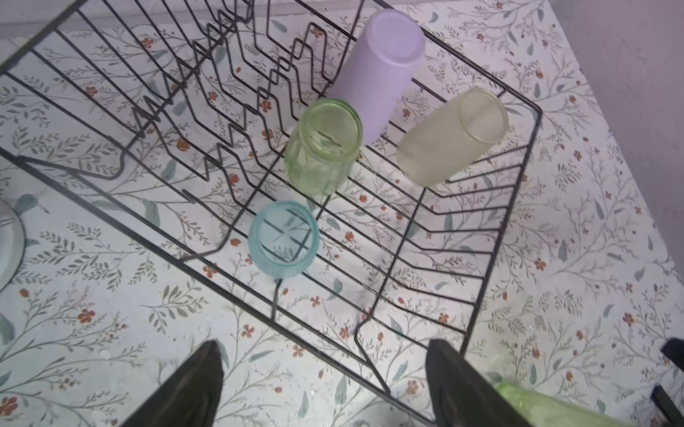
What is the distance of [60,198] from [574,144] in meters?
0.757

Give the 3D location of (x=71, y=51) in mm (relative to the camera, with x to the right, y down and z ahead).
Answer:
(-345, -194, 320)

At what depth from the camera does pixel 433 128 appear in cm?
30.0

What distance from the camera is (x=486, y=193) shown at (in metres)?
0.431

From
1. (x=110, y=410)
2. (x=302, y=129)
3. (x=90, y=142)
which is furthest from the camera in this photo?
(x=90, y=142)

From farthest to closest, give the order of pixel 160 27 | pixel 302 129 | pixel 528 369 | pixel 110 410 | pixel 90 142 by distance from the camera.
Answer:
pixel 528 369 > pixel 160 27 > pixel 90 142 > pixel 110 410 > pixel 302 129

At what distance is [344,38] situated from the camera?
0.422m

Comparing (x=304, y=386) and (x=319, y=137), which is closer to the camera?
(x=319, y=137)

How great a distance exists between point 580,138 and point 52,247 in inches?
30.86

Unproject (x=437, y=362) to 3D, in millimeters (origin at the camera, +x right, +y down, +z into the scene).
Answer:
(29, 43, 88)

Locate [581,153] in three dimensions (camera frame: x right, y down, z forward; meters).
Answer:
(0.416, -0.099, 0.494)

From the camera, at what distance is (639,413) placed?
0.422 metres

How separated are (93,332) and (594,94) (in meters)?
0.911

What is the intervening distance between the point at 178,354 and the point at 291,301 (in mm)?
129

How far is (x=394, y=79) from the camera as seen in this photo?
0.838 ft

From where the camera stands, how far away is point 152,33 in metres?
0.346

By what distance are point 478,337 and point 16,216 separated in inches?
22.19

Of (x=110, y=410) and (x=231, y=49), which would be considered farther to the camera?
(x=231, y=49)

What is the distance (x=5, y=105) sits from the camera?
0.959ft

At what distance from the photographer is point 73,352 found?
271 millimetres

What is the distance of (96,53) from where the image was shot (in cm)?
32.7

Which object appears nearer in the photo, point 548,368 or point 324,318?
point 324,318

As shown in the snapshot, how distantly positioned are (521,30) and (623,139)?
289 millimetres
